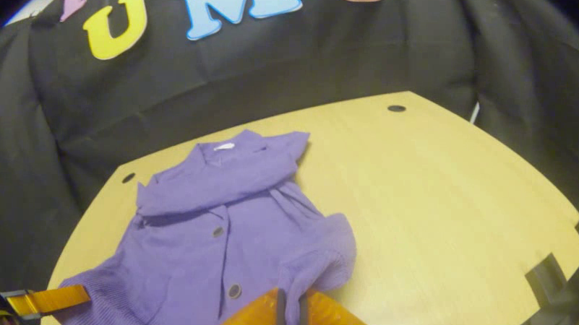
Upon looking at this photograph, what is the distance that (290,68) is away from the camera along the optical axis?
0.636 metres

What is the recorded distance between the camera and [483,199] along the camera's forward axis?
0.260m

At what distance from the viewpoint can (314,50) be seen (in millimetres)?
606

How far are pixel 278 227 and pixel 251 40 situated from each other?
582 millimetres

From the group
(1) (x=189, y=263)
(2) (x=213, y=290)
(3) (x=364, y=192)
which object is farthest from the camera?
(3) (x=364, y=192)

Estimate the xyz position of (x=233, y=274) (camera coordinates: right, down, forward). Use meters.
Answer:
(-0.072, 0.159, 0.253)

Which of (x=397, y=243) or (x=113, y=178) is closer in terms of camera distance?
(x=397, y=243)

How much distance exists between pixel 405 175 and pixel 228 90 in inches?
21.97

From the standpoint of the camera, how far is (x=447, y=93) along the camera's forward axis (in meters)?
0.638

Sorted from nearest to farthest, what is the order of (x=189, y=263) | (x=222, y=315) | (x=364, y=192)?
(x=222, y=315) < (x=189, y=263) < (x=364, y=192)

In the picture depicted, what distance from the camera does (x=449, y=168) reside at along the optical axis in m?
0.341

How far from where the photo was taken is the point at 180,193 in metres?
0.399

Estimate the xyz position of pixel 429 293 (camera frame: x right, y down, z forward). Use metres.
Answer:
(0.155, 0.157, 0.178)

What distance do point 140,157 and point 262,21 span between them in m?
0.681

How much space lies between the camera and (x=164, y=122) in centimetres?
69.4

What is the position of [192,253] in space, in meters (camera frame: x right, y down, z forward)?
(-0.145, 0.149, 0.295)

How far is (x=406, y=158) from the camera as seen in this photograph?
15.54 inches

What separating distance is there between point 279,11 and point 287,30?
0.241ft

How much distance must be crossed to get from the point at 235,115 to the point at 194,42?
30.2 centimetres

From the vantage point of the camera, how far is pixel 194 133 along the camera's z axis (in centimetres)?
72.7

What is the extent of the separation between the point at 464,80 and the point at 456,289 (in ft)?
2.498

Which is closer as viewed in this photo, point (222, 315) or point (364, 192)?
point (222, 315)

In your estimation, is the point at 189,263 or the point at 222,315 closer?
the point at 222,315
